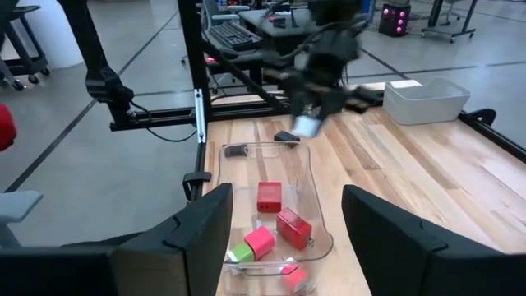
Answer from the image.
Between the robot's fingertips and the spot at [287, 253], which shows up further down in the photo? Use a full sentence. In the photo, the spot at [287, 253] appears further down.
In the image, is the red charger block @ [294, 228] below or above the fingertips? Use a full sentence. In the image, the red charger block @ [294, 228] is below the fingertips.
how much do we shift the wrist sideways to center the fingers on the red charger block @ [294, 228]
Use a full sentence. Measured sideways from the fingers, the position of the red charger block @ [294, 228] is 0.040 m to the right.
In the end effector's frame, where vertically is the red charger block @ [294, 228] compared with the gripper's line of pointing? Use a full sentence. To bring the jaws onto the red charger block @ [294, 228] vertically in the wrist view, the gripper should travel 0.213 m down.
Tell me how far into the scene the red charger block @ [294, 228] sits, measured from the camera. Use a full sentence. The red charger block @ [294, 228] has a depth from the camera of 0.427 m.
